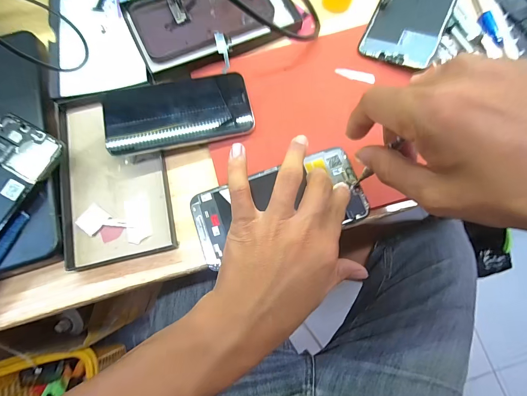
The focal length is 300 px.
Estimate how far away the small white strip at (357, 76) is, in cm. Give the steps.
Edges: (334, 71), (375, 80)
Physical size parallel to the image plane ~ 4.4 cm
Size in the image = sqrt((375 - 334)**2 + (80 - 71)**2) = 42 px
Distance = focal length * physical size / size in the image = 300 * 4.4 / 42 = 31.4 cm
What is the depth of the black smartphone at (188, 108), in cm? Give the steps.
Edges: (103, 126), (250, 103)
Physical size parallel to the image plane ~ 14.6 cm
Size in the image = sqrt((250 - 103)**2 + (126 - 103)**2) = 149 px
Distance = focal length * physical size / size in the image = 300 * 14.6 / 149 = 29.4 cm
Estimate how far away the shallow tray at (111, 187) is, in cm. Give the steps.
Edges: (97, 103), (97, 266)
Physical size parallel to the image plane ~ 16.2 cm
Size in the image = 266 - 103 = 163 px
Distance = focal length * physical size / size in the image = 300 * 16.2 / 163 = 29.8 cm
